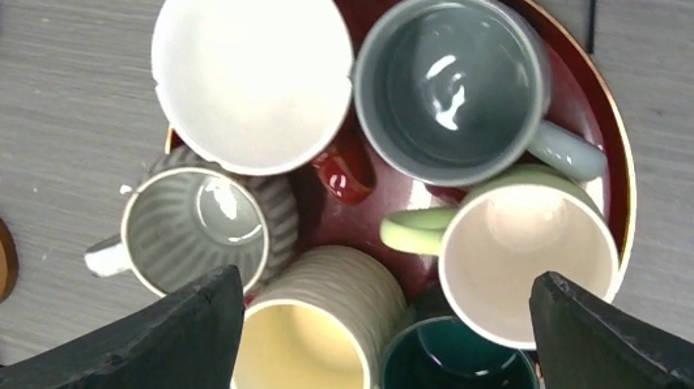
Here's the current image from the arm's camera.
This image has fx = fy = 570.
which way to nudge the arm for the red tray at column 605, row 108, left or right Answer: right
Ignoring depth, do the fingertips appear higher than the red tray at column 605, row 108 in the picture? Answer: no
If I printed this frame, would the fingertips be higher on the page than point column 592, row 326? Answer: yes
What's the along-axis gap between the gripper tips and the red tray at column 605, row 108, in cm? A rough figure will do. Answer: about 16 cm
